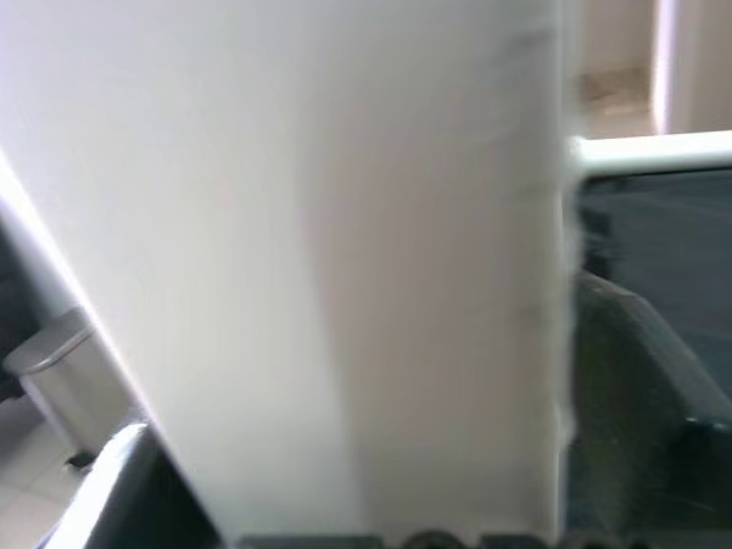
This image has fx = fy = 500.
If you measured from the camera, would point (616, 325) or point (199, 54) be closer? Point (199, 54)
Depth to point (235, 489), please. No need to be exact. 0.07 meters
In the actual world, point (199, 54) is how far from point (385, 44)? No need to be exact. 0.02 meters
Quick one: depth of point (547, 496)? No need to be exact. 0.07 meters
